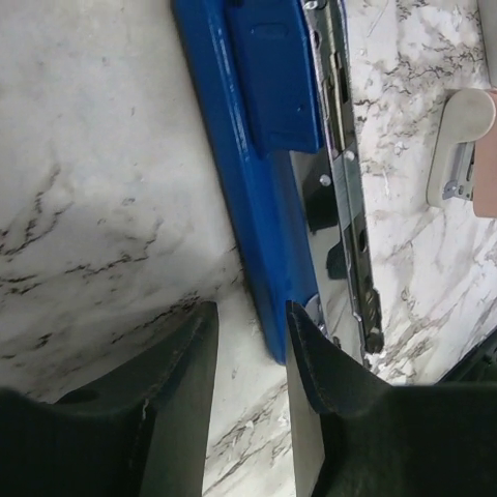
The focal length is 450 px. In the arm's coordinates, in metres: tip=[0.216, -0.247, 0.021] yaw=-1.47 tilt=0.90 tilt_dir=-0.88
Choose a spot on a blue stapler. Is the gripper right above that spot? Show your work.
Blue stapler: pixel (265, 46)
Where the gripper would land: (225, 298)
Gap right in the picture: about -0.006 m (as if seen from straight overhead; perspective puts the point's pixel right of the landing spot)
Gap up in the picture: about 0.080 m
Picture right, in the arm's axes = (cos(yaw), sin(yaw)) = (cos(-1.47), sin(-1.47)) = (0.101, -0.995)
Picture up, in the arm's axes = (-sin(yaw), cos(yaw)) = (0.995, 0.101)
Move = gap right * picture right + gap up * picture up = -0.006 * (0.101, -0.995) + 0.080 * (0.995, 0.101) = (0.079, 0.014) m
Target = tip + move = (0.216, -0.247) + (0.079, 0.014) = (0.295, -0.233) m
Length of the move = sqrt(0.079^2 + 0.014^2) = 0.080 m
Lined up (within 0.02 m)? 0.080 >= 0.02, so no
